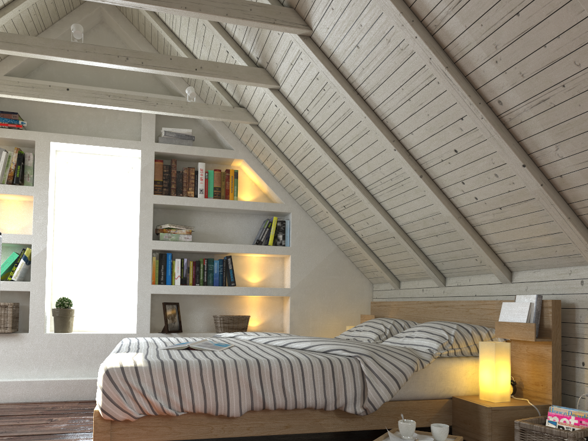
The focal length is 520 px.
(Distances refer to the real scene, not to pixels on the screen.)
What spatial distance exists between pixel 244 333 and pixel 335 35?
5.73 ft

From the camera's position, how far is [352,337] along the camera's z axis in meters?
3.32

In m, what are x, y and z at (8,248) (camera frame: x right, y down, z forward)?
(-2.03, 0.20, 3.70)

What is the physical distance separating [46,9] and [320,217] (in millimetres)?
2303

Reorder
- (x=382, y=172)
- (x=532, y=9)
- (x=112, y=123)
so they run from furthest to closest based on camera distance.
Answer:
1. (x=112, y=123)
2. (x=382, y=172)
3. (x=532, y=9)

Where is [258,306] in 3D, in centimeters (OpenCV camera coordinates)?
(-28, 68, 410)

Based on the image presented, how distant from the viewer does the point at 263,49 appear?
112 inches

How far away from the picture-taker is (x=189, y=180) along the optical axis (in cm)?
394

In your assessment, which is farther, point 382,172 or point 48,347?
point 48,347

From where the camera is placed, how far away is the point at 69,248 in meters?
3.90

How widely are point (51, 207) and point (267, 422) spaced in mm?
2523

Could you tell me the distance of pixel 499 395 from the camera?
2.10 meters

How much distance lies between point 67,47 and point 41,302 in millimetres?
1726

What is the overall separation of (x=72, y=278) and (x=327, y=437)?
242cm

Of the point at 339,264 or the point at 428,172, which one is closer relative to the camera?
the point at 428,172

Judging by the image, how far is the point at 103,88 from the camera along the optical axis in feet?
12.6

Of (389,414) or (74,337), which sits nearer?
(389,414)

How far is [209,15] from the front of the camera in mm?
2303

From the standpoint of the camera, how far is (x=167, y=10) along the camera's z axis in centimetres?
227

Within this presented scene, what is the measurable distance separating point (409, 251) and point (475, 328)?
0.80 m

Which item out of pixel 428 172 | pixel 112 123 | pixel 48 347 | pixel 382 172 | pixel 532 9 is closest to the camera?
pixel 532 9

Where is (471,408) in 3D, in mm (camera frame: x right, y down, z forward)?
(749, 791, 2106)

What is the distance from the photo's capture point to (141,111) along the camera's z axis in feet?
11.1
